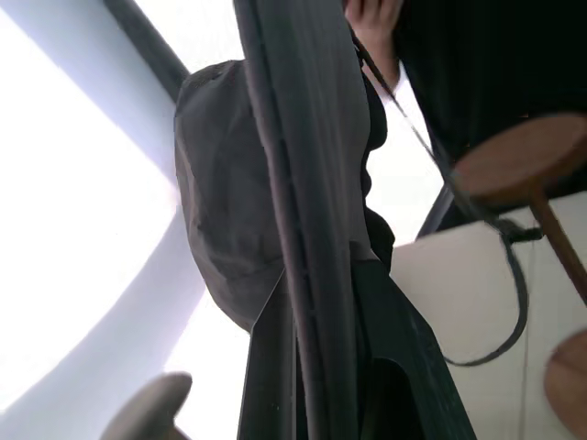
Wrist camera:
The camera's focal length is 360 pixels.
Operator: Please report the distance between the lens and the spot at pixel (435, 367). In centimeters, please. Roughly is fine. Spell it out.
Robot: Six centimetres
Operator: Please report the distance between the lens and the spot at pixel (537, 417). In centimeters, please. Roughly is fine. Spell it out.
Robot: Thirty-four centimetres
Operator: Please report the distance between the lens and the spot at pixel (459, 406). In centimeters, please. Roughly is fine. Spell it out.
Robot: Six centimetres
Operator: Please report the distance between the lens and the spot at pixel (261, 318). In centimeters, please. Roughly is fine. Spell it out.
Robot: Seven centimetres
Operator: Please report the distance between the lens and the spot at pixel (303, 408). In centimeters, please. Roughly is fine. Spell it out.
Robot: Six centimetres
Operator: Please report the distance between the lens and the spot at pixel (262, 335). In centimeters, please. Roughly is fine. Spell it out.
Robot: Seven centimetres
Operator: How far into the scene is the spot at pixel (445, 377), counting from the camera? In centimeters, please. Roughly is fine. Spell it out.
Robot: Six centimetres
